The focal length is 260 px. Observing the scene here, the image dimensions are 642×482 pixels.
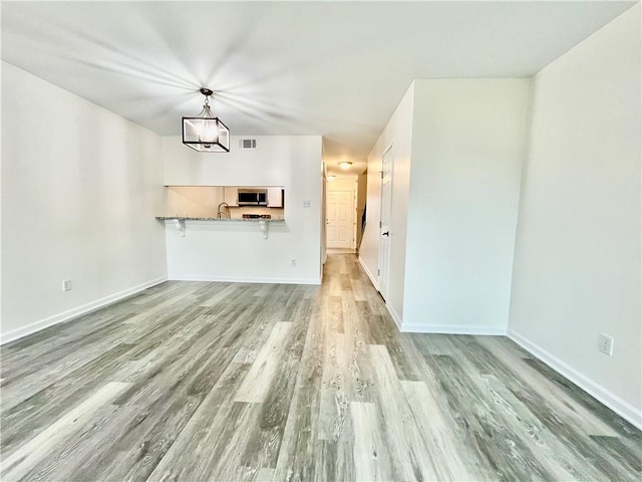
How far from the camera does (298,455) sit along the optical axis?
1233 millimetres

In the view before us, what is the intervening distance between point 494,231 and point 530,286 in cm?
56

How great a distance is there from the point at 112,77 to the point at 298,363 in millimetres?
3065

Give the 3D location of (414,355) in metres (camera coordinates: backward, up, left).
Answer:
(-2.17, -0.95, -0.78)

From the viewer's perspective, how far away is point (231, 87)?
2.60m

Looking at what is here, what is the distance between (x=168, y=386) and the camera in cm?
173

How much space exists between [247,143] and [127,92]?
1.76 meters

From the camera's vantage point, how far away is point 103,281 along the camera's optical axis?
329 cm

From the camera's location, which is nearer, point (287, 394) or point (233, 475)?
point (233, 475)

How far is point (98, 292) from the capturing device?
3213 mm

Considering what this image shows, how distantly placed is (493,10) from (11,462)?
342 centimetres

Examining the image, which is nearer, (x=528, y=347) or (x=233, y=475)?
(x=233, y=475)

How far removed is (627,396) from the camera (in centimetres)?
152

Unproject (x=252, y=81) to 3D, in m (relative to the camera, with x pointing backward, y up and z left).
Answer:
(-2.48, 1.50, 0.65)

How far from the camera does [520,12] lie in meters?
1.59

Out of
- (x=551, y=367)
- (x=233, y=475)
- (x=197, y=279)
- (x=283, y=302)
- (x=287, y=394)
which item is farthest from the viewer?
(x=197, y=279)

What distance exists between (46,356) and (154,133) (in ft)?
11.1

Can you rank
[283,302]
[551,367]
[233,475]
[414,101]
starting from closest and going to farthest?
[233,475], [551,367], [414,101], [283,302]

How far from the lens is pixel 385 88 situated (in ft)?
8.54

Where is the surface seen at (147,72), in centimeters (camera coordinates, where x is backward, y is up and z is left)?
(-233, 149, 154)

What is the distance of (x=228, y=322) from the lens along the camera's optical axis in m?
2.78

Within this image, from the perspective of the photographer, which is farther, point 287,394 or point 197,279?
point 197,279

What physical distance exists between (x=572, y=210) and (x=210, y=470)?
2731mm
